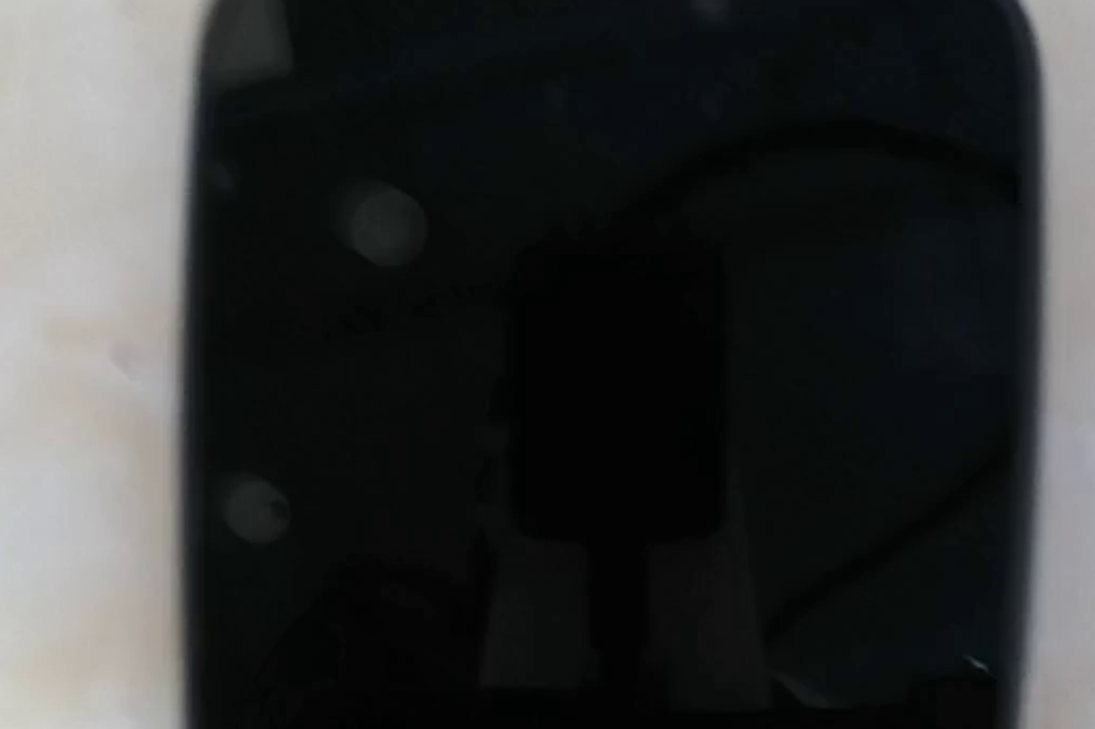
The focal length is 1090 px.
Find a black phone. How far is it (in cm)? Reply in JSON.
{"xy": [617, 285], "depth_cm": 8.8}
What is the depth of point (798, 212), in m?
0.089
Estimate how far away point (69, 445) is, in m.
0.096
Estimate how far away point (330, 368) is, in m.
0.089
